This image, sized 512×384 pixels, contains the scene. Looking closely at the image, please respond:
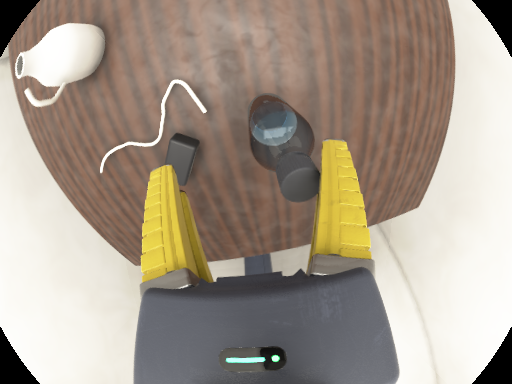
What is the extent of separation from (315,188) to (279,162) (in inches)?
1.26

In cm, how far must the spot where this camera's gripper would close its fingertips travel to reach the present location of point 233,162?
18.7

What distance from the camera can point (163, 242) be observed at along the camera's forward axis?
0.072 m

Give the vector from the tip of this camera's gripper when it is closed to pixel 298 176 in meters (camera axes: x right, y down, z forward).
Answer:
(0.033, 0.009, -0.038)

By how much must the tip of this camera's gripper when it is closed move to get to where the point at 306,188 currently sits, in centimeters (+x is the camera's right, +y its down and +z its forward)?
(4.0, 1.6, -3.1)

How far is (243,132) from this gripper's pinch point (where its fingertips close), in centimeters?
16.7

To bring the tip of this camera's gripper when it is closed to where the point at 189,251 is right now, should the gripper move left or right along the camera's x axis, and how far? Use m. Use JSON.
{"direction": "left", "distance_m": 0.026}

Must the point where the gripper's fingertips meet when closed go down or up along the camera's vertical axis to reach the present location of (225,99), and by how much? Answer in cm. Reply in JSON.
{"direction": "up", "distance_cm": 13.0}

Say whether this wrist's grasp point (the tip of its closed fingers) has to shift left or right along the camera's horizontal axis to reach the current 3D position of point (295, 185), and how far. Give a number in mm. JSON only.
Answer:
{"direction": "right", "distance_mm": 32}

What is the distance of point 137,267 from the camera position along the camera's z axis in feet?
4.449

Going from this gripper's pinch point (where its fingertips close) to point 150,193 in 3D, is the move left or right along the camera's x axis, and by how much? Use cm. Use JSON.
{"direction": "left", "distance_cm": 6.4}

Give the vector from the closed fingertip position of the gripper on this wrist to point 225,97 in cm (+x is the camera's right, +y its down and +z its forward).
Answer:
(-4.2, -13.2, 10.1)

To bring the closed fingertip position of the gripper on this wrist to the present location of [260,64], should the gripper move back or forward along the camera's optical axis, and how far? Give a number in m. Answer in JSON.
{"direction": "forward", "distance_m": 0.070}

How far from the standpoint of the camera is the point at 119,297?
0.987m

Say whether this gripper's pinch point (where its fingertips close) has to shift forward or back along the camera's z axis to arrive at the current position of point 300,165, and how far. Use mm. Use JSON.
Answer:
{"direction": "back", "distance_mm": 39}

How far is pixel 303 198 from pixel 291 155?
0.105 feet

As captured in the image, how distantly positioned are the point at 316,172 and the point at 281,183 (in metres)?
0.024

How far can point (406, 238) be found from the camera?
935 mm

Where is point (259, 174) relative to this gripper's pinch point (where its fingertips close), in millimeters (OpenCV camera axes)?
(13, -17, 202)

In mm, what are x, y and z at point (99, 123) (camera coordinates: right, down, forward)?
(-316, -139, 231)
